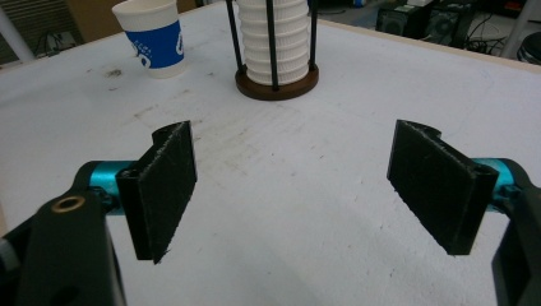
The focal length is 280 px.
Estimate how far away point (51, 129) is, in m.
0.319
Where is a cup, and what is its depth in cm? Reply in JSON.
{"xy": [147, 17], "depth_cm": 33.3}
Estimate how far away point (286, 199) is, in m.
0.218
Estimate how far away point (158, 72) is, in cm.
38.4
